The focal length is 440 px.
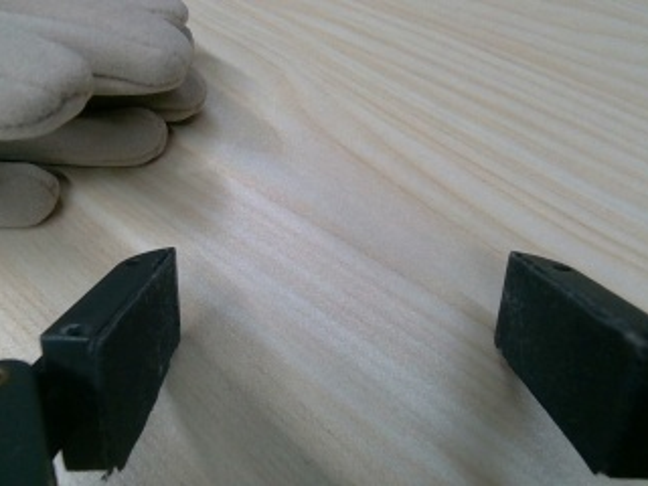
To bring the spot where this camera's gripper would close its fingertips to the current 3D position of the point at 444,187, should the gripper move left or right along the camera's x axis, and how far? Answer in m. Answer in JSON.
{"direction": "right", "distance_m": 0.034}

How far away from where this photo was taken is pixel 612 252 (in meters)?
0.124

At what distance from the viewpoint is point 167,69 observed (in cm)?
9.4

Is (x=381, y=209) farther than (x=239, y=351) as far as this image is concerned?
Yes

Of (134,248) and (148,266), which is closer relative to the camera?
(148,266)

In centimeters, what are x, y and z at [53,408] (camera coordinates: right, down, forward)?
(-3.7, 2.2, 5.7)

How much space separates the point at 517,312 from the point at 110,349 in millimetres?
72

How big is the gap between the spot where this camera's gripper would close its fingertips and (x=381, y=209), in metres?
0.026

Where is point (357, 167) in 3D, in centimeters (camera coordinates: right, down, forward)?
(1.0, -2.3, 13.4)

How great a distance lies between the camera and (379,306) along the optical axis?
11.3 cm

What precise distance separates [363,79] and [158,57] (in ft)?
0.257

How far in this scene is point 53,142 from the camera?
10.7cm

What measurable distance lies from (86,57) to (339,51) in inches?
3.72

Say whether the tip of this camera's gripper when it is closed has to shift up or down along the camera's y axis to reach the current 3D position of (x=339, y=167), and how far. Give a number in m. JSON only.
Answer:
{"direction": "up", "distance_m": 0.029}

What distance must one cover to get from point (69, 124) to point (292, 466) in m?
0.103

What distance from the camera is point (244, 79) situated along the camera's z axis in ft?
0.488

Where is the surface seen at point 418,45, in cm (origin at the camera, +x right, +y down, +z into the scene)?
(3.4, -7.2, 16.1)

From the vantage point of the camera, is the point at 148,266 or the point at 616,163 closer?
the point at 148,266

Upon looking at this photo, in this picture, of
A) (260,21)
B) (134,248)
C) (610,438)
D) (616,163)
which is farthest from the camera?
(260,21)

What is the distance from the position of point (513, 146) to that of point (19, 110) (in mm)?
133

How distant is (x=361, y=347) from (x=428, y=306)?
21 millimetres

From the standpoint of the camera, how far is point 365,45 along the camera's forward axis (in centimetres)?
16.0

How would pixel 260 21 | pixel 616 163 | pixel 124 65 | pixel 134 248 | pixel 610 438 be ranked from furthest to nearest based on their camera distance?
pixel 260 21, pixel 616 163, pixel 134 248, pixel 124 65, pixel 610 438

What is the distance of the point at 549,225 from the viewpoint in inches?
4.99

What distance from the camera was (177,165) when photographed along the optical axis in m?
0.130

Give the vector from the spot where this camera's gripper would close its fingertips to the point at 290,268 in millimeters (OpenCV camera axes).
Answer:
(-10, 0, 4)

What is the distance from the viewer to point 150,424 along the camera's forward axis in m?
0.097
